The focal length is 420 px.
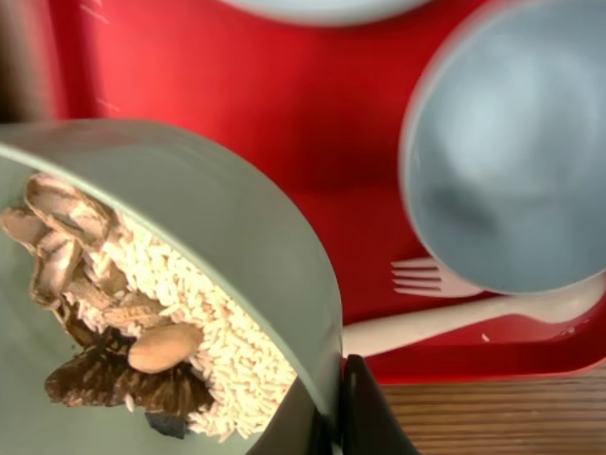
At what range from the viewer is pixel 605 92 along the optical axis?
16.4cm

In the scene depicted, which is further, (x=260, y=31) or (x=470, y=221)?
(x=470, y=221)

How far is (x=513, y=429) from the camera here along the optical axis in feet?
0.85

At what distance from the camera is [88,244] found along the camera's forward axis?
0.363ft

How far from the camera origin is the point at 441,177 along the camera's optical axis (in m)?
0.20

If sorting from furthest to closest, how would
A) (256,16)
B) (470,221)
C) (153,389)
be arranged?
(470,221)
(256,16)
(153,389)

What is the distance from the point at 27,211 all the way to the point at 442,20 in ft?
0.55

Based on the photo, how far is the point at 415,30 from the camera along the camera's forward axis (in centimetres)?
17.6

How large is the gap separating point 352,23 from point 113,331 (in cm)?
14.7

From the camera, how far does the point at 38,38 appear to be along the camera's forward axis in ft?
0.60

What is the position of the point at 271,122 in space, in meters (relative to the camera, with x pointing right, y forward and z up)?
(-0.013, 0.190, 0.047)

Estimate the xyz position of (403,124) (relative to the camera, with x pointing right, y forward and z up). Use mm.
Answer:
(47, 190, 47)

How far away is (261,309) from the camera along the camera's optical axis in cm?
6.8

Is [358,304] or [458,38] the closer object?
[458,38]

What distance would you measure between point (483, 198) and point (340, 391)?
154 mm

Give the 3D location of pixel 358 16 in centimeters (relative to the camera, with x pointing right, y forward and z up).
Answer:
(2.4, 17.4, 8.9)

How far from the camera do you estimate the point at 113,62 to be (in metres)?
0.18

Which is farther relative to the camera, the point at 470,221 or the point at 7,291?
the point at 470,221

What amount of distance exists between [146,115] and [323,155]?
0.08 meters

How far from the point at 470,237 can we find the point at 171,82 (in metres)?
0.15

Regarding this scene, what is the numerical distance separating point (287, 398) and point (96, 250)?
0.225 feet

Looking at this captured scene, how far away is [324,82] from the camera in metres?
0.18

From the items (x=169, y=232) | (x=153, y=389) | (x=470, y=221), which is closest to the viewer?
(x=169, y=232)
